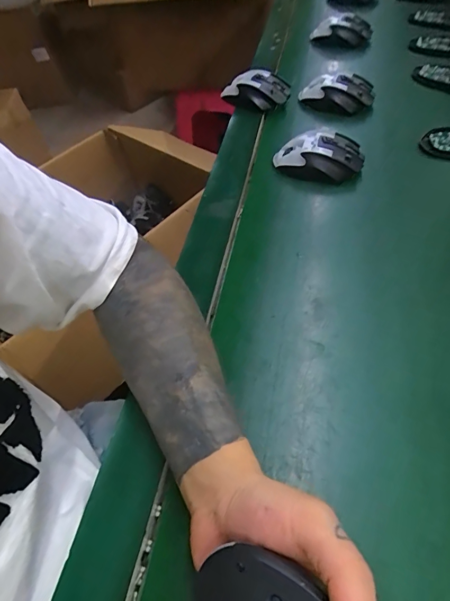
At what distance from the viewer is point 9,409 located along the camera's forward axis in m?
0.26

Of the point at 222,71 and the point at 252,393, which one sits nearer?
the point at 252,393

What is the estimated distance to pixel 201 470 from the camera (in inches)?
9.20

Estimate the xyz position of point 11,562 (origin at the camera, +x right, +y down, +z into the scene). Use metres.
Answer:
(-0.161, 0.198, 0.279)

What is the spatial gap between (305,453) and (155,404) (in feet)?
0.41

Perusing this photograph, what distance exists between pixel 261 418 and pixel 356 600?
16.5 centimetres

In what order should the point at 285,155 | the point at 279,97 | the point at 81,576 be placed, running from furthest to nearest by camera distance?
the point at 279,97 → the point at 285,155 → the point at 81,576

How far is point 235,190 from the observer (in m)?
0.48

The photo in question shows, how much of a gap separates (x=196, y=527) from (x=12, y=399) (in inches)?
6.21

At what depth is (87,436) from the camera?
41.8 cm

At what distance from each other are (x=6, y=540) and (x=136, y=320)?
7.48 inches

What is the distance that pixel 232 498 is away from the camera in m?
0.21

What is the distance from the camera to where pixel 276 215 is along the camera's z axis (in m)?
0.51

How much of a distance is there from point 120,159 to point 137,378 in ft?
2.73

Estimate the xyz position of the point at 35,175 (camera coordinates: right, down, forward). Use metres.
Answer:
(-0.135, -0.088, 0.261)

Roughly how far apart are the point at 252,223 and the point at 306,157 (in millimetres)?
110

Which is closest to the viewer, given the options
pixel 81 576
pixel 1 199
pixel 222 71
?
pixel 1 199

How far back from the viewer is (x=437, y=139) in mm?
514

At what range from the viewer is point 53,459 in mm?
370

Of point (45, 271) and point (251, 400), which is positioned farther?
point (251, 400)

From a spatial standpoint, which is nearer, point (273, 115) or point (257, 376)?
point (257, 376)

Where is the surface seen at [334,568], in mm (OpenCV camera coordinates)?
(48, 116, 159)

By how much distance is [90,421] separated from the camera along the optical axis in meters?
0.44
